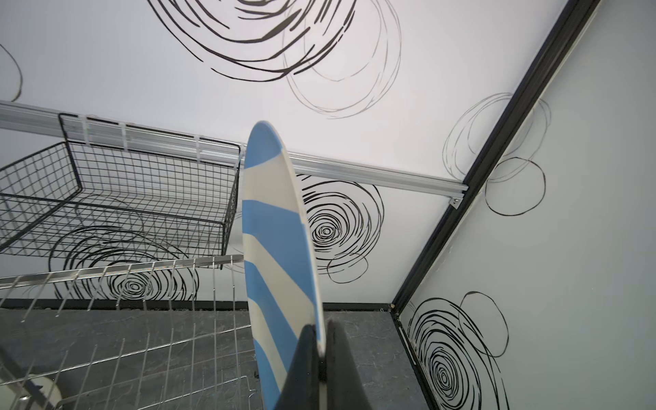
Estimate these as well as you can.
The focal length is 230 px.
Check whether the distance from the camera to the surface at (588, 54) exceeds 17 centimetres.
Yes

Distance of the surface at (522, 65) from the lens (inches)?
17.1

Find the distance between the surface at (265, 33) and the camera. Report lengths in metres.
0.356

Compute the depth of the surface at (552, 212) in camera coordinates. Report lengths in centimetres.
40.5

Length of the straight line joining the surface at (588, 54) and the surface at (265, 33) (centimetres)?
53.7

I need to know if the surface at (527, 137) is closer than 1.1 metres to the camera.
Yes

